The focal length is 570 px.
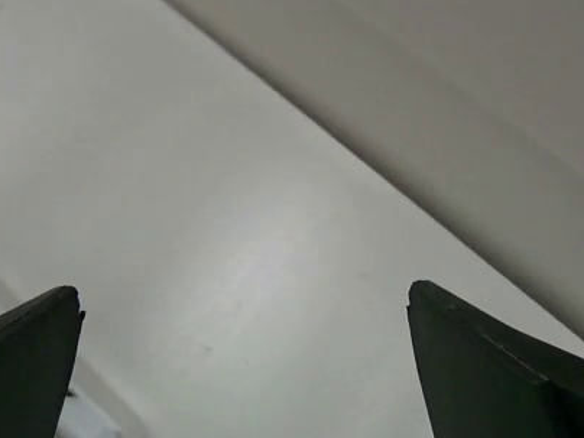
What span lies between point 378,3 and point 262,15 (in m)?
0.121

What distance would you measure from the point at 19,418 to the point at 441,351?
0.287ft

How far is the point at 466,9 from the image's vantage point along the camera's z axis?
0.740ft

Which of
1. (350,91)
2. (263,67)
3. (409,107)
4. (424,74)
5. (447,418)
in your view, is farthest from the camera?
(263,67)

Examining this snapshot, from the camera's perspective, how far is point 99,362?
40.1 centimetres

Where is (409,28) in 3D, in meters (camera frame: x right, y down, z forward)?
(0.053, -0.086, 0.261)

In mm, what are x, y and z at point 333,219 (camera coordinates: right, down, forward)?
(29, 0, 418)

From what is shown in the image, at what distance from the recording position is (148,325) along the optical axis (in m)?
0.406

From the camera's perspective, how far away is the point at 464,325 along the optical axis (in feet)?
0.362

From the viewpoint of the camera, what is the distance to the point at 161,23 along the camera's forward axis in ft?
1.493

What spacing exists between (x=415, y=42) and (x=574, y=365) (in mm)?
204

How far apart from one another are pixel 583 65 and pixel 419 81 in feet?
0.312

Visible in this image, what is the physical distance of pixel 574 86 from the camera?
0.713ft

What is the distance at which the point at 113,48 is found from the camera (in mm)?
452

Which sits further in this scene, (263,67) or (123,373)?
(263,67)

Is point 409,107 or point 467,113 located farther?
point 409,107

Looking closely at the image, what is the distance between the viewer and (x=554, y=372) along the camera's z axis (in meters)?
0.087

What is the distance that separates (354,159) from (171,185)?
0.138m

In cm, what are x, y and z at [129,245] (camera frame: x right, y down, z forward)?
(-12.1, 1.9, 41.8)

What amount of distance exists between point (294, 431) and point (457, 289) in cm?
14.9

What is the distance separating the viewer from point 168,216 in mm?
422

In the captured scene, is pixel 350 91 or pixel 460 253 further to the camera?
pixel 460 253

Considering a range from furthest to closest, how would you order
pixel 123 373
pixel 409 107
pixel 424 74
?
1. pixel 123 373
2. pixel 409 107
3. pixel 424 74
